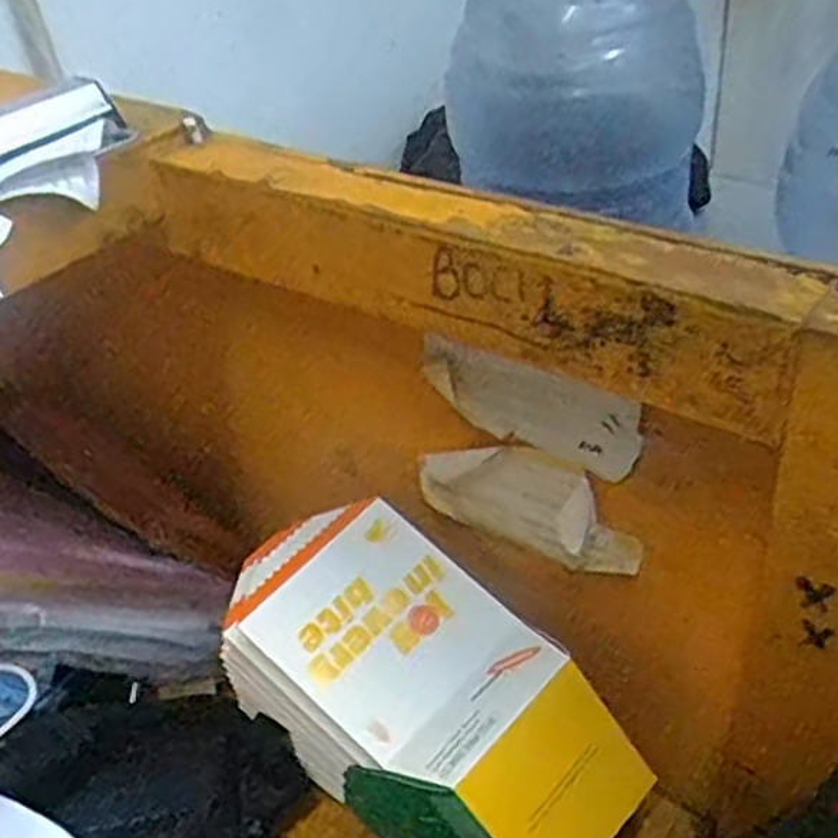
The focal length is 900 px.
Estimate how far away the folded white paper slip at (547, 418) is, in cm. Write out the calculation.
Endpoints: (423, 365), (642, 450)
Actual size ≈ 11.5 cm
Apparent size = √((642 - 423)² + (450 - 365)²) = 235 px
Depth = focal length × actual size / apparent size = 900 × 11.5 / 235 = 44.0 cm
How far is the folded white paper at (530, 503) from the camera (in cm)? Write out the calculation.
Endpoints: (420, 460), (642, 555)
Actual size ≈ 12.8 cm
Apparent size = √((642 - 420)² + (555 - 460)²) = 241 px
Depth = focal length × actual size / apparent size = 900 × 12.8 / 241 = 47.8 cm
